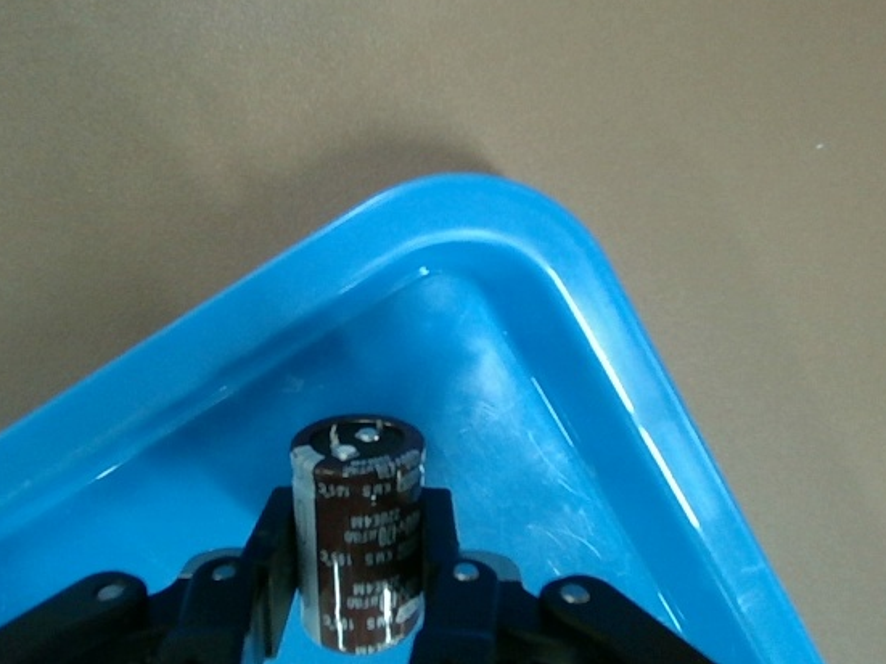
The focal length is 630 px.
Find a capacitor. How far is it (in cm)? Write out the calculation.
Pixel: (354, 536)
Edge pixels: (357, 417), (357, 655)
Apparent size = 655 − 417 = 238 px
True size ≈ 5.2 cm
Distance = focal length × true size ÷ apparent size = 630 × 5.2 ÷ 238 = 13.8 cm
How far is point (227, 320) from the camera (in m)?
0.125
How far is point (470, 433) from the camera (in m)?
0.166
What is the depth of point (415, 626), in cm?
14.3
